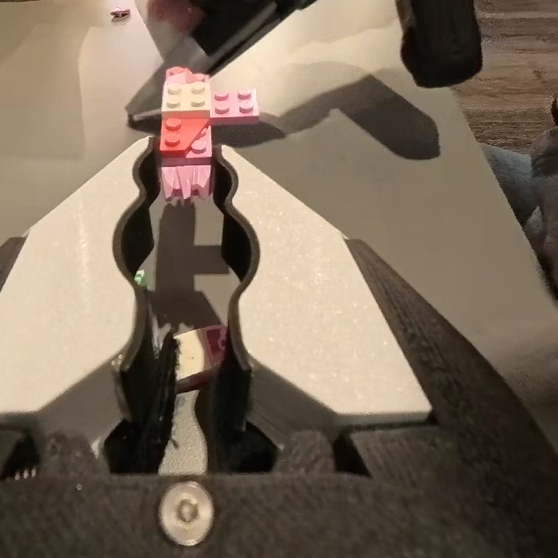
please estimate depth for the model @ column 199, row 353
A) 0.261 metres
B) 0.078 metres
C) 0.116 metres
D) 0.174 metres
D

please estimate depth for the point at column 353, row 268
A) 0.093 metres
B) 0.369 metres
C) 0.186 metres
A

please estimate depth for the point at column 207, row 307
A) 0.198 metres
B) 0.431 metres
A

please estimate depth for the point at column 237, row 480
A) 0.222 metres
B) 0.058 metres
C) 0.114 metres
B

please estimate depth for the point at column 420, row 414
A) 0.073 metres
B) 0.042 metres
A

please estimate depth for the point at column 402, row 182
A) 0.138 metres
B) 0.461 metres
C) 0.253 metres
C

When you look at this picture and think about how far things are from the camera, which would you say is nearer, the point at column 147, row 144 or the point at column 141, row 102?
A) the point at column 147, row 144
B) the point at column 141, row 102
A

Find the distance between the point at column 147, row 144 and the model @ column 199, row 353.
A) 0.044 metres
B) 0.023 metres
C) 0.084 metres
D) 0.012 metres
C

